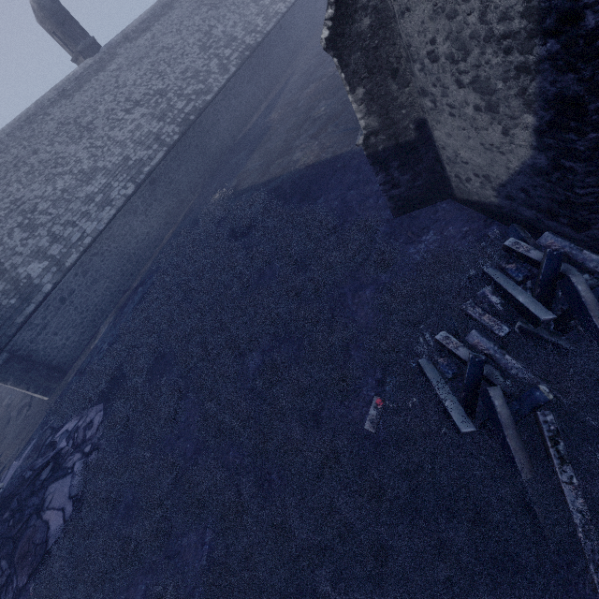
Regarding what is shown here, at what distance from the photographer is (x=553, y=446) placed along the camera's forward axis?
338 centimetres

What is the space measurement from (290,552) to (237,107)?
84.7 feet

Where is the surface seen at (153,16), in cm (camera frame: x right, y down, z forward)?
(-1145, -2227, 2356)

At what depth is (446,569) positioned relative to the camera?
138 inches

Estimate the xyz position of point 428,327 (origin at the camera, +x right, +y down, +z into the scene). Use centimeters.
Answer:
(227, 49, 527)

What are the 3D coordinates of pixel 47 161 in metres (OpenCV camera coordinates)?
(-14.62, -8.00, 17.36)

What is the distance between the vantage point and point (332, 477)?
4.91 m

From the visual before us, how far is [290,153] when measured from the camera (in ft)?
47.6

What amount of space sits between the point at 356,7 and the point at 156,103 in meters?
20.4

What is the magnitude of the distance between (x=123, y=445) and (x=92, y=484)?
1104mm

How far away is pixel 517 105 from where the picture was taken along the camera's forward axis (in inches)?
150

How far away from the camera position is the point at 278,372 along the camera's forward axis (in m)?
6.78

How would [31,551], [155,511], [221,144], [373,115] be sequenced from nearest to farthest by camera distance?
[373,115] < [155,511] < [31,551] < [221,144]

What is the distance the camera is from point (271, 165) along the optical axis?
49.4ft

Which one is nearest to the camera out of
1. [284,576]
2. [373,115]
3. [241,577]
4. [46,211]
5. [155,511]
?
[284,576]

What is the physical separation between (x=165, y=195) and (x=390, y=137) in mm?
16554

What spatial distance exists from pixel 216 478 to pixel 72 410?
9.51 m

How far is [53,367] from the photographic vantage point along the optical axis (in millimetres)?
15039

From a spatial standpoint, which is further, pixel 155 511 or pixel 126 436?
pixel 126 436

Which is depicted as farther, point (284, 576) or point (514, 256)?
point (514, 256)

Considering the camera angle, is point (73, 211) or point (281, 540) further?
point (73, 211)

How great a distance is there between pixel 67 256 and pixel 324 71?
18621mm

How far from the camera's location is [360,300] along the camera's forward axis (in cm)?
685
